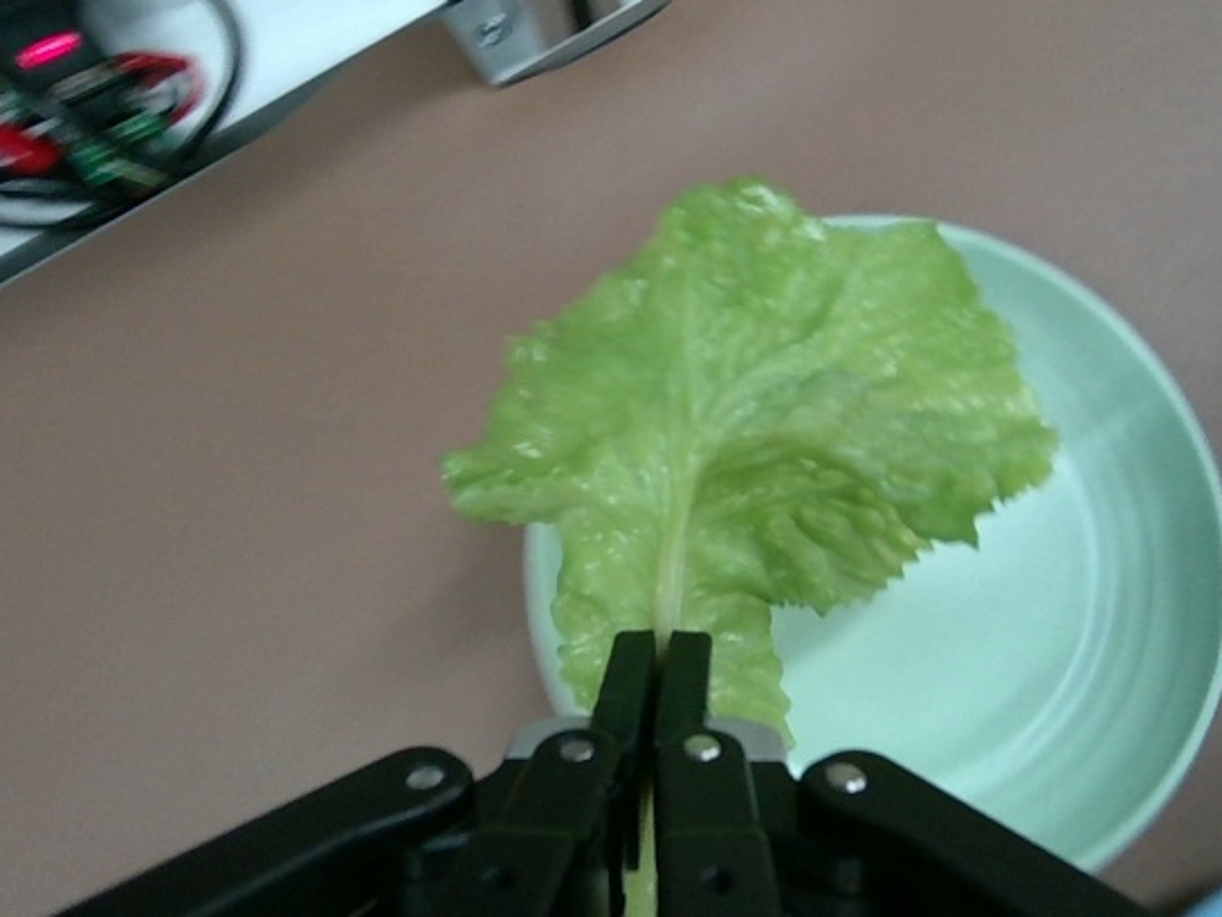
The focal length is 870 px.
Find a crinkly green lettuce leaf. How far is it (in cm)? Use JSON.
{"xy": [785, 401], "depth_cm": 17.5}
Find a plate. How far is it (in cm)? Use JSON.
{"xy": [1038, 670], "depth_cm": 25.4}
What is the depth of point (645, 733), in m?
0.135
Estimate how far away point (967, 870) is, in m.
0.093
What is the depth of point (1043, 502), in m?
0.269
